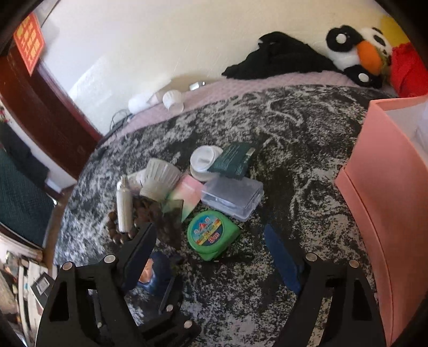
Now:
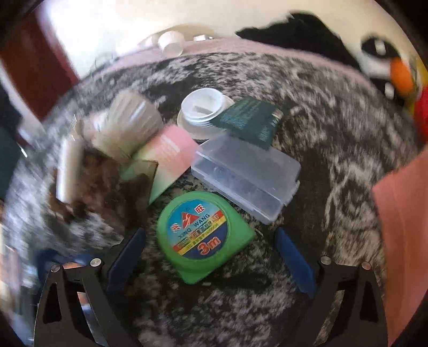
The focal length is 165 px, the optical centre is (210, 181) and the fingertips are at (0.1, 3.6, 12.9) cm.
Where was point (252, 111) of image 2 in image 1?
[232, 155]
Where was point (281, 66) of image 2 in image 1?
[258, 103]
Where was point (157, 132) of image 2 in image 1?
[179, 180]
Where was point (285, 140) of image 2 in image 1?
[259, 168]
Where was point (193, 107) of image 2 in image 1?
[198, 160]
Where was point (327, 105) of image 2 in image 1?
[294, 126]
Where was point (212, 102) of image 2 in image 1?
[209, 154]
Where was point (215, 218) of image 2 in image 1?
[215, 223]
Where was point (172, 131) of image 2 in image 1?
[187, 178]
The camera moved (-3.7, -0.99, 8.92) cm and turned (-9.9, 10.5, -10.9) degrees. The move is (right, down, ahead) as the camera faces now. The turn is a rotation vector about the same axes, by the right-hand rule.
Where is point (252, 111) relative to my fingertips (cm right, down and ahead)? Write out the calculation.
In image 1: (232, 155)
Lens distortion: small
Without the rotation = (232, 155) rotated by (9.9, -10.5, 10.9) degrees = (209, 127)
Parallax in x = 209 - 252 = -43 px
Pixels from centre = 209 - 210 = -1 px
Depth = (focal length * move right - pixels from centre * move ahead) / parallax = (165 * (-3.7) - (-1) * 8.92) / (-43) = (-610.5 - (-8.92)) / (-43) = -601.58 / (-43) = 14.0 cm
Right of the camera: about 4.0 cm
Down from the camera: about -6.6 cm
From the fingertips = (right, down, depth) - fingertips = (4.0, -6.6, 14.0) - (0.1, 3.6, 12.9) = (3.9, -10.2, 1.1) cm
Is that point where the fingertips would close? no
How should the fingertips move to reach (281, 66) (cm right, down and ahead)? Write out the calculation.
In image 1: (258, 103)
Lens distortion: too large to triangulate
Estimated depth: about 20.4 cm
Right of the camera: about 11.8 cm
Down from the camera: about -19.2 cm
From the fingertips = (right, down, depth) - fingertips = (11.8, -19.2, 20.4) - (0.1, 3.6, 12.9) = (11.7, -22.8, 7.5) cm
Is that point where the fingertips would close? no
